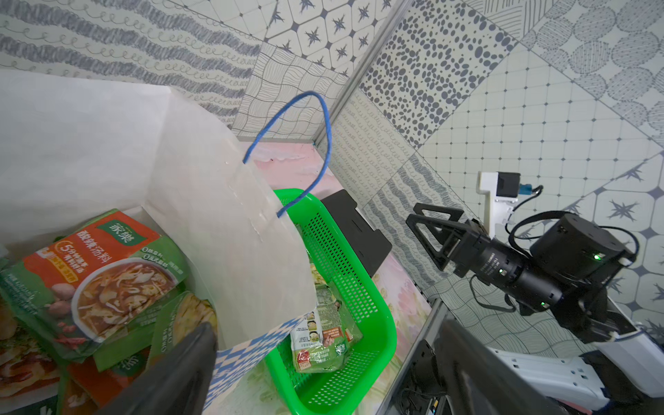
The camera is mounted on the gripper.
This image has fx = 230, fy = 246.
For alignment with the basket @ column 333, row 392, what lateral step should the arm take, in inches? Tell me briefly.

From here, 0.3 in right.

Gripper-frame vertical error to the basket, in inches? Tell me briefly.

Nudge it 12.8 in down.

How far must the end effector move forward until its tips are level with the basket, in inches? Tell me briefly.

That'd be 5.3 in.

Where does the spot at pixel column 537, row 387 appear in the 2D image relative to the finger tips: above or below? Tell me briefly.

The spot at pixel column 537, row 387 appears below the finger tips in the 2D image.

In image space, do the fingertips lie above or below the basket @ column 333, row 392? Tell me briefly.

The fingertips appear above the basket @ column 333, row 392 in the frame.

